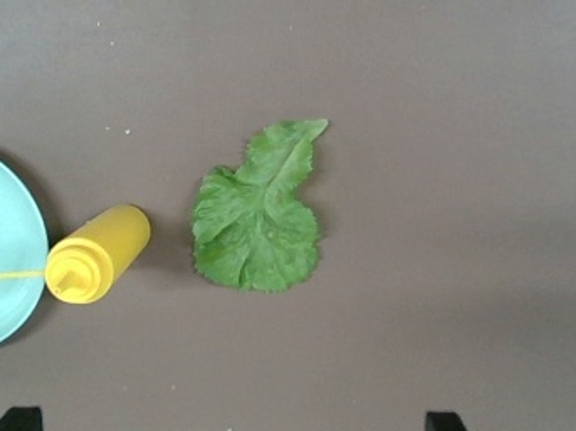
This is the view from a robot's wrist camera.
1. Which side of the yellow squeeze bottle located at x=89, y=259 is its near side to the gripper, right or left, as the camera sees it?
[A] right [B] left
A
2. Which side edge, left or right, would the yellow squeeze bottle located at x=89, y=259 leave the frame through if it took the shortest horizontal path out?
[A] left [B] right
A
